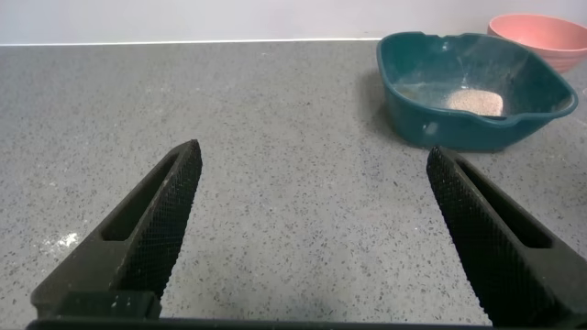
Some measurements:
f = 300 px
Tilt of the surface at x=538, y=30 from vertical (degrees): 30°
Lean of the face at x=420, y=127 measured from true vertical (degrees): 19°
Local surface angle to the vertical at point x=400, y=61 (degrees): 21°
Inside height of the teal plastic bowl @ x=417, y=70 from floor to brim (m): 0.07m
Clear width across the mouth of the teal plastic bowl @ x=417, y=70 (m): 0.21m
